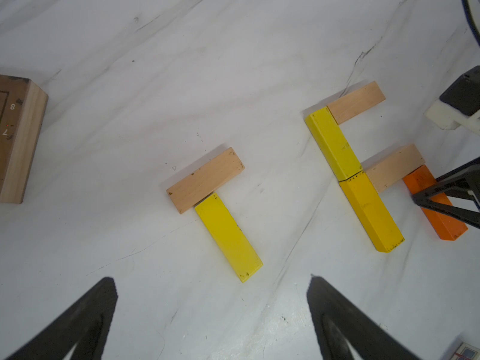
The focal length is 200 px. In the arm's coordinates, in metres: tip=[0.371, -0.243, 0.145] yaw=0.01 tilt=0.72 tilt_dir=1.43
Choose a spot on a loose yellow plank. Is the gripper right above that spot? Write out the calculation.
Loose yellow plank: pixel (229, 237)
Going straight down, the gripper lands at: (198, 254)
Gap right in the image ~ 0.032 m
Gap up in the image ~ 0.018 m
Image right, in the arm's axes = (cos(yaw), sin(yaw)) = (cos(0.01), sin(0.01)) = (1.000, 0.010)
Image up, in the arm's axes = (-sin(yaw), cos(yaw)) = (-0.010, 1.000)
Move = gap right * image right + gap up * image up = 0.032 * (1.000, 0.010) + 0.018 * (-0.010, 1.000) = (0.032, 0.018) m
Goal = tip + move = (0.371, -0.243) + (0.032, 0.018) = (0.403, -0.225) m
Length of the move = sqrt(0.032**2 + 0.018**2) = 0.037 m
Lined up (within 0.02 m)? 0.037 >= 0.02, so no
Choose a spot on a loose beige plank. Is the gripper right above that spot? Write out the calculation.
Loose beige plank: pixel (205, 181)
Going straight down, the gripper lands at: (198, 254)
Gap right in the image ~ 0.007 m
Gap up in the image ~ 0.074 m
Image right, in the arm's axes = (cos(yaw), sin(yaw)) = (cos(0.01), sin(0.01)) = (1.000, 0.010)
Image up, in the arm's axes = (-sin(yaw), cos(yaw)) = (-0.010, 1.000)
Move = gap right * image right + gap up * image up = 0.007 * (1.000, 0.010) + 0.074 * (-0.010, 1.000) = (0.006, 0.074) m
Goal = tip + move = (0.371, -0.243) + (0.006, 0.074) = (0.377, -0.169) m
Length of the move = sqrt(0.006**2 + 0.074**2) = 0.074 m
Lined up (within 0.02 m)? 0.074 >= 0.02, so no
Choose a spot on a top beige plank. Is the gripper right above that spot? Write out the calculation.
Top beige plank: pixel (356, 101)
Going straight down, the gripper lands at: (198, 254)
Gap right in the image ~ 0.211 m
Gap up in the image ~ 0.180 m
Image right, in the arm's axes = (cos(yaw), sin(yaw)) = (cos(0.01), sin(0.01)) = (1.000, 0.010)
Image up, in the arm's axes = (-sin(yaw), cos(yaw)) = (-0.010, 1.000)
Move = gap right * image right + gap up * image up = 0.211 * (1.000, 0.010) + 0.180 * (-0.010, 1.000) = (0.209, 0.182) m
Goal = tip + move = (0.371, -0.243) + (0.209, 0.182) = (0.580, -0.061) m
Length of the move = sqrt(0.209**2 + 0.182**2) = 0.277 m
Lined up (within 0.02 m)? 0.277 >= 0.02, so no
